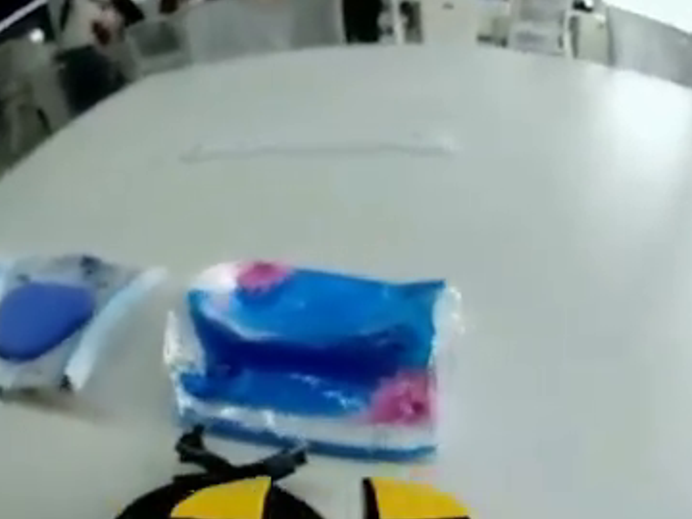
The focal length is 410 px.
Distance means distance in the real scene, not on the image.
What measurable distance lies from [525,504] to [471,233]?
7.17 inches

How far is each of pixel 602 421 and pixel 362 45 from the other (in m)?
0.899

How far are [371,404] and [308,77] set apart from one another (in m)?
0.600

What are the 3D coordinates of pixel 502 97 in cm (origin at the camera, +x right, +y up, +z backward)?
(22.0, 22.8, -50.9)

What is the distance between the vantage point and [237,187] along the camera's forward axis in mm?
352

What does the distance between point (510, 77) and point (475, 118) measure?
0.240 m

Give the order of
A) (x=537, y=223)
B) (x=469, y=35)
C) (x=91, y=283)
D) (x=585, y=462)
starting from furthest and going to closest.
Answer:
(x=469, y=35) > (x=537, y=223) > (x=91, y=283) > (x=585, y=462)

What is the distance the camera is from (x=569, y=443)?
153 mm

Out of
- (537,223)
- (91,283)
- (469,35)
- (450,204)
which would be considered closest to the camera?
(91,283)

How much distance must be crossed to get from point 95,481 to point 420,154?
359 millimetres

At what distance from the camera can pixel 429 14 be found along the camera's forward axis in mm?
2501

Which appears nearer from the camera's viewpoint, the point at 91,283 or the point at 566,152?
the point at 91,283

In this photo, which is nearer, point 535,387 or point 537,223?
point 535,387

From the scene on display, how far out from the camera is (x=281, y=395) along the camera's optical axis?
179mm

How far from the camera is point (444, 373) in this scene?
0.625 ft

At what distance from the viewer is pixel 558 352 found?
0.193 m

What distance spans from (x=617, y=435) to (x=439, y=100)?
45.0 cm

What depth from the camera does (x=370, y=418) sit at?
171mm

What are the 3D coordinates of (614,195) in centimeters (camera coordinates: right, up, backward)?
(24.3, 6.3, -30.9)

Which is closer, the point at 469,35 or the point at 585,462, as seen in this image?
the point at 585,462

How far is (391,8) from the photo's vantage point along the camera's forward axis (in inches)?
97.87

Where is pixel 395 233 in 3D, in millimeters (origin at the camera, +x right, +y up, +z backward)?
(34, 18, -281)

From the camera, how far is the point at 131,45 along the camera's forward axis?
2301mm
